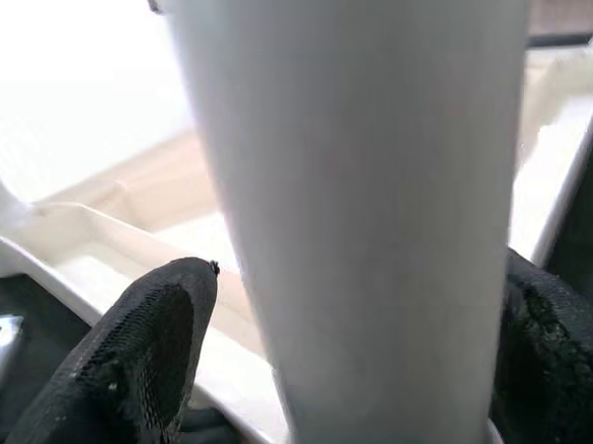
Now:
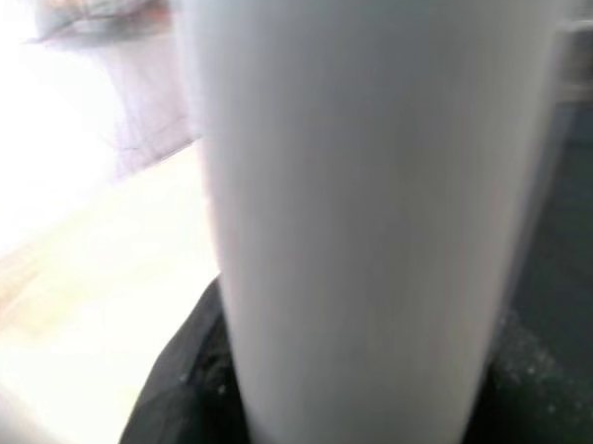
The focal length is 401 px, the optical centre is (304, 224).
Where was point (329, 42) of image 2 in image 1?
out of view
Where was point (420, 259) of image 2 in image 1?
out of view
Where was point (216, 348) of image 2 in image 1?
on the gripper
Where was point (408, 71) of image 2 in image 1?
out of view
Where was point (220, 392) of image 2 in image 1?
on the gripper
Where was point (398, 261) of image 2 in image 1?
out of view
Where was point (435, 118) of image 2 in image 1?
out of view
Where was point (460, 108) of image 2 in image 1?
out of view
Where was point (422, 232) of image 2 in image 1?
out of view
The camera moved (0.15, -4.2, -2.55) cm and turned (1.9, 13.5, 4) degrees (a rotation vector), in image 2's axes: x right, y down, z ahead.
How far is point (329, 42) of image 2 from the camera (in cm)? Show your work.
In image 1: out of view, so can't triangulate
Depth by eye: about 4.0 cm
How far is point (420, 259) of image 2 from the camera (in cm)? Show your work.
In image 1: out of view, so can't triangulate
Depth by eye: about 5.0 cm
